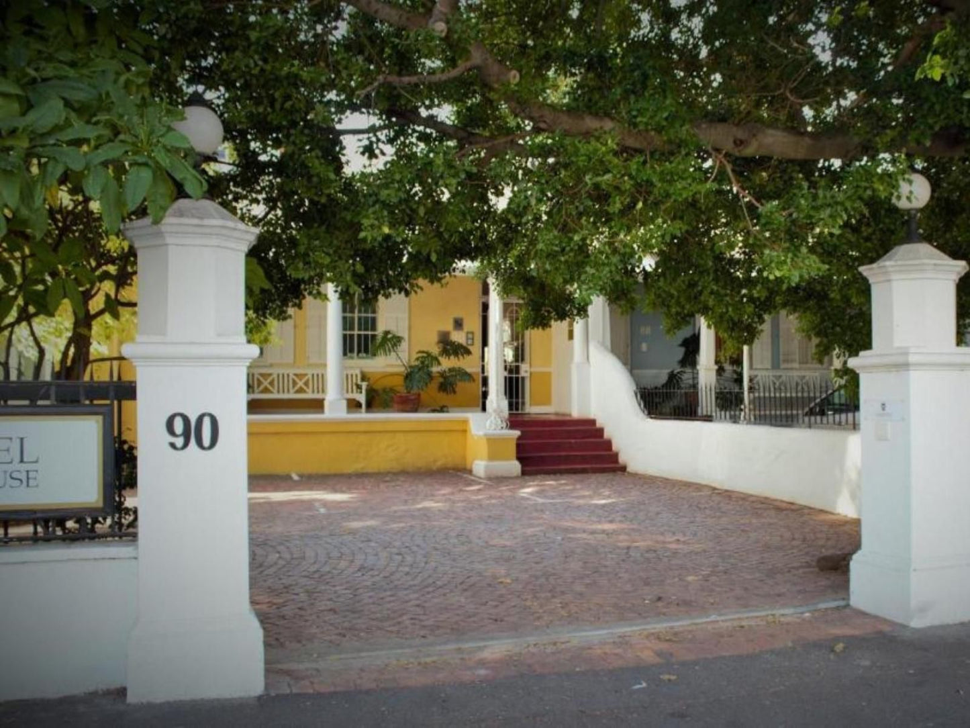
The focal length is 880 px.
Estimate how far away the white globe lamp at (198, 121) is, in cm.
472.3
